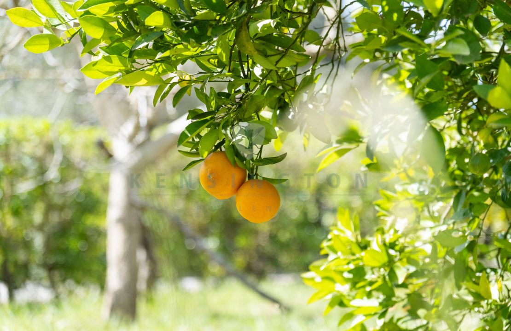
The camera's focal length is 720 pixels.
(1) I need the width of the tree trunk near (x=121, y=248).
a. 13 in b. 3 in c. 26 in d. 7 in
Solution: d.
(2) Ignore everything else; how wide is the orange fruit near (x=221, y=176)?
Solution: 3 in.
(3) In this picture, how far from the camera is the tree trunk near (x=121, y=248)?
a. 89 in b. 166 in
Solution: b.
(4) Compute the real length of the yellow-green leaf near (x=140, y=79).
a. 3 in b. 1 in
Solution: a.
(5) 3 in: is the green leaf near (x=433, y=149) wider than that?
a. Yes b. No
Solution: b.
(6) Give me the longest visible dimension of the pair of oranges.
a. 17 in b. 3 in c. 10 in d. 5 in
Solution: d.
